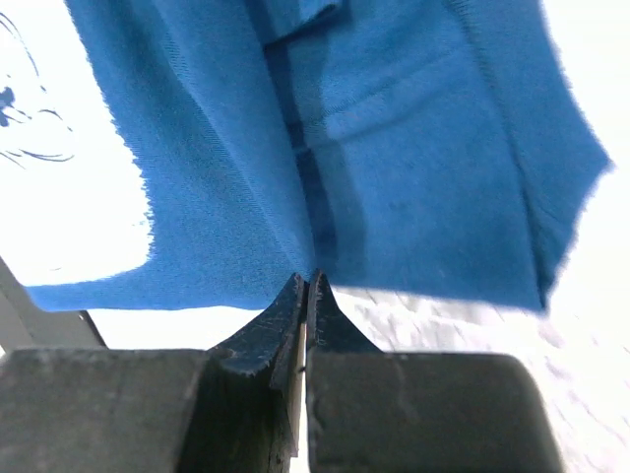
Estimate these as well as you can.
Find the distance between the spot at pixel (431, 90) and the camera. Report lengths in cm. 12.0 cm.
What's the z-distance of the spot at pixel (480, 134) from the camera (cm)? 12.3 cm.
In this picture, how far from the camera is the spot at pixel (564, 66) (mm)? 111 mm.
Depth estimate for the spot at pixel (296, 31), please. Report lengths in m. 0.121 m.
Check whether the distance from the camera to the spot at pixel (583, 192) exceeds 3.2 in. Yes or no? Yes.
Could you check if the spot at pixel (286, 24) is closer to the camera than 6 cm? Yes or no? No.
